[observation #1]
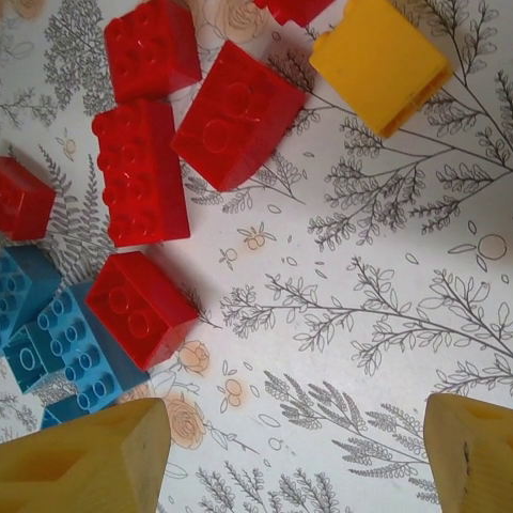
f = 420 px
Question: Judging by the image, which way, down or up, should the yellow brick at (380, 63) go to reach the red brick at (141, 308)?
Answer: down

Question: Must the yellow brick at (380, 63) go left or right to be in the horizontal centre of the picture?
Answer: left

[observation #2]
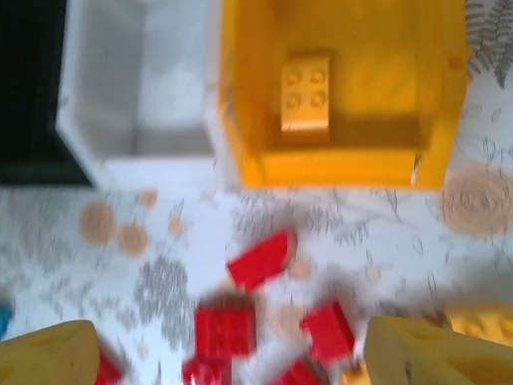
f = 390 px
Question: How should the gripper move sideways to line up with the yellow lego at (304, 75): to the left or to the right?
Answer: right

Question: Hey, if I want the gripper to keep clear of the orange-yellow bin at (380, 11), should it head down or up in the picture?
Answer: down

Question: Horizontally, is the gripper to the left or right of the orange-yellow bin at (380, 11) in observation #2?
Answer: left

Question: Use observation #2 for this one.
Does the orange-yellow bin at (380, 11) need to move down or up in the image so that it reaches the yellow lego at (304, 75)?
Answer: down

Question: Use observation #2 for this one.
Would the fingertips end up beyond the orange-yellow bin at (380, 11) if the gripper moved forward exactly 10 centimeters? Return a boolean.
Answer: false

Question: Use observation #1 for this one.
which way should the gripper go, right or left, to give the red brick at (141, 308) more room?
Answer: right

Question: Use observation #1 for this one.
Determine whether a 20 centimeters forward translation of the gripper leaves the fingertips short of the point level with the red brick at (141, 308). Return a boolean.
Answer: false

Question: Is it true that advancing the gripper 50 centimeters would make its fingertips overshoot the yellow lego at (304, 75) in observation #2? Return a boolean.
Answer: true

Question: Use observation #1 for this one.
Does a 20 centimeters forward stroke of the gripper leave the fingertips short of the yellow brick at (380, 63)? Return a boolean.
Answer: false

